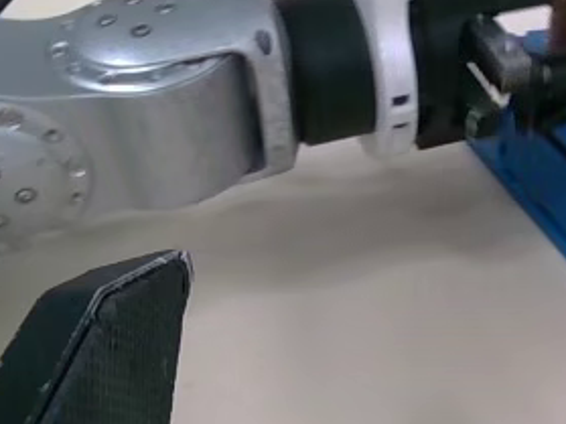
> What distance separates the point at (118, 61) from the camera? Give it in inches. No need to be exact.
8 in
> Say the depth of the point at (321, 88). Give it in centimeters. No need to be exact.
24 cm
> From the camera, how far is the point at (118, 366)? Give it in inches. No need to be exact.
3 in
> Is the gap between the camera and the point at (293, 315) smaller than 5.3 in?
no
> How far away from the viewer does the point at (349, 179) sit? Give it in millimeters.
330 mm
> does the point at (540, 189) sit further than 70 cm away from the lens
no
